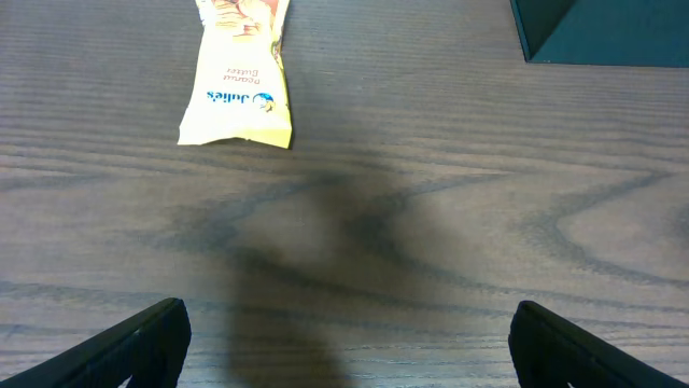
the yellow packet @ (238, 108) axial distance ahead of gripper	137 millimetres
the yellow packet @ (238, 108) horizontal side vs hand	left
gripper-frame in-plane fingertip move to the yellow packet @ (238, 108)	left 64 millimetres / up 27 millimetres
